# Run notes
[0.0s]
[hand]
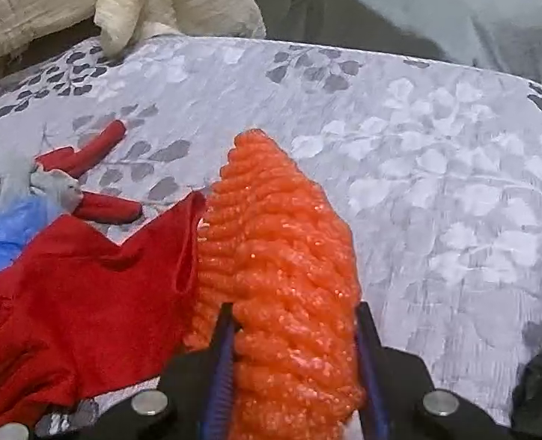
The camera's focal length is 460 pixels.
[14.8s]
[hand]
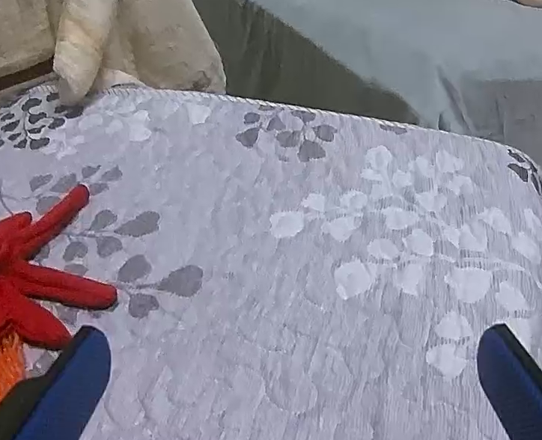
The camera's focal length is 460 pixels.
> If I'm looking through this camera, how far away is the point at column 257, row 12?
Around 0.995 m.
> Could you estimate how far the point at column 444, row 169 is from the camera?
Around 0.331 m.
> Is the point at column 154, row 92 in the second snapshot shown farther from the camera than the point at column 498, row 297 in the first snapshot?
Yep.
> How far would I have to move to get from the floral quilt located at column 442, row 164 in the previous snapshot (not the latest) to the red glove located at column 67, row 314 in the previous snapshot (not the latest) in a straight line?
Around 0.233 m.
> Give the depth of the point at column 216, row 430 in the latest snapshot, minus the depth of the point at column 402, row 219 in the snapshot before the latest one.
-0.053 m.
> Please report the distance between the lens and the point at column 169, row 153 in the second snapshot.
Around 0.372 m.
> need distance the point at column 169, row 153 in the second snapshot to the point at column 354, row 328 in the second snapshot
Around 0.219 m.
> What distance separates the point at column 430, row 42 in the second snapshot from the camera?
Around 0.643 m.
